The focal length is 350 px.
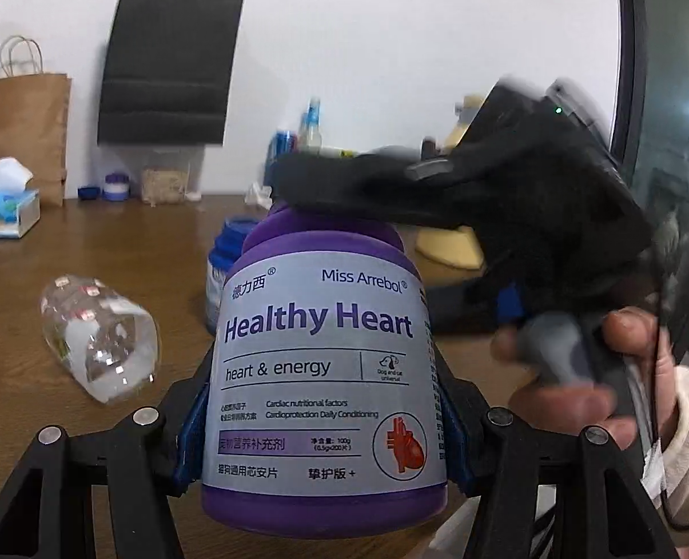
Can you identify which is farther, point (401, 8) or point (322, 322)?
point (401, 8)

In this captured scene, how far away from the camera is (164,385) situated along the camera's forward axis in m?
0.223

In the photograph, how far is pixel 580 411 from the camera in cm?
9.6

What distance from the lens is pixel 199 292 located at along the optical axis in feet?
1.176

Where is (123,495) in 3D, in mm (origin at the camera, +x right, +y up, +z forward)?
(-38, -40, 45)

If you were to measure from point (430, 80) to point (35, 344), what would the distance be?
1.240m

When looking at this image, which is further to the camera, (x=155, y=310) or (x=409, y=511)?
(x=155, y=310)

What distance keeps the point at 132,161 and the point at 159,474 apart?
2.521ft

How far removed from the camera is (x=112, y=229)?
1.504 feet

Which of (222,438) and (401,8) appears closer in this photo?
(222,438)

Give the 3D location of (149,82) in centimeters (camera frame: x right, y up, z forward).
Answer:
(-34.3, 34.7, 48.4)

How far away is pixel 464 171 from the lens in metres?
0.076

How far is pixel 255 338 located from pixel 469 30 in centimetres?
142.9

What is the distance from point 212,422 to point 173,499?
0.431 feet

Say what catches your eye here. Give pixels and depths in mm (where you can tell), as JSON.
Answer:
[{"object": "brown paper bag", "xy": [25, 128]}, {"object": "cup", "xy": [99, 336], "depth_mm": 171}, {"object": "black bag", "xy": [171, 71], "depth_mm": 496}]

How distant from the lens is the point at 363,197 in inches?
3.07

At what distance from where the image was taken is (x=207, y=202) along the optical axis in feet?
2.287

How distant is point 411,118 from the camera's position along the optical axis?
1.067 m
